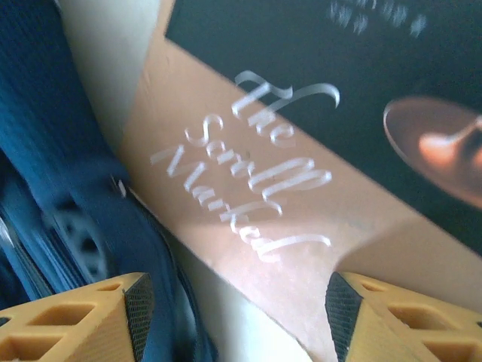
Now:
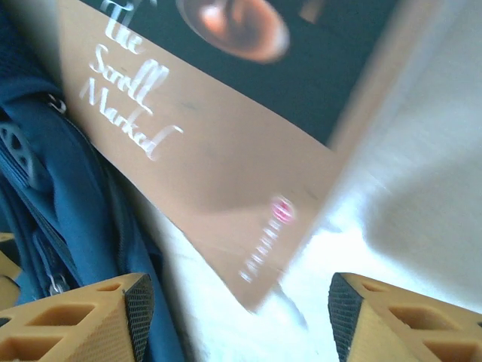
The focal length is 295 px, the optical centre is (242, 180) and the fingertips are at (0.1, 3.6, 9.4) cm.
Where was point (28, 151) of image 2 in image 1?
[105, 256]
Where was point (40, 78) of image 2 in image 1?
[114, 158]
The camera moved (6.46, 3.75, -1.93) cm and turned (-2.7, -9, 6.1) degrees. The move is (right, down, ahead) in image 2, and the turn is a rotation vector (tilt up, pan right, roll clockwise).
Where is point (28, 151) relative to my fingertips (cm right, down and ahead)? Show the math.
Same point in image 1: (105, 256)
Lens distortion: small
With the camera's turn undone = (105, 256) rotated by (2.7, 9, -6.1) degrees = (166, 248)
Shift in x = 166 - 28 = 138 px
Pixels from centre = 166 - 242 = -76 px
Depth = (focal length · move right - pixels from centre · move ahead) / shift = (295 · 6.46 - (-76) · (-1.93)) / 138 = (1905.7 - 146.68) / 138 = 1759.02 / 138 = 12.7 cm
Right of the camera = (x - centre x) · depth / focal length = (28 - 242) · 12.7 / 295 = -9.2 cm
Down from the camera = (y - centre y) · depth / focal length = (151 - 180) · 12.7 / 295 = -1.2 cm
Offset = (right, down, depth) - fingertips = (-9.2, -1.2, 12.7) - (0.1, 3.6, 9.4) = (-9.3, -4.8, 3.3) cm
Would the fingertips close on that exact spot? no
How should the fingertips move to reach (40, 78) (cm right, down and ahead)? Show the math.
Same point in image 1: (114, 158)
Lens distortion: small
With the camera's turn undone = (114, 158) rotated by (2.7, 9, -6.1) degrees = (163, 156)
Shift in x = 163 - 40 = 123 px
Pixels from centre = 163 - 242 = -79 px
Depth = (focal length · move right - pixels from centre · move ahead) / shift = (295 · 6.46 - (-79) · (-1.93)) / 123 = (1905.7 - 152.47) / 123 = 1753.23 / 123 = 14.3 cm
Right of the camera = (x - centre x) · depth / focal length = (40 - 242) · 14.3 / 295 = -9.8 cm
Down from the camera = (y - centre y) · depth / focal length = (78 - 180) · 14.3 / 295 = -4.9 cm
Offset = (right, down, depth) - fingertips = (-9.8, -4.9, 14.3) - (0.1, 3.6, 9.4) = (-9.9, -8.5, 4.9) cm
Would the fingertips close on that exact spot? no
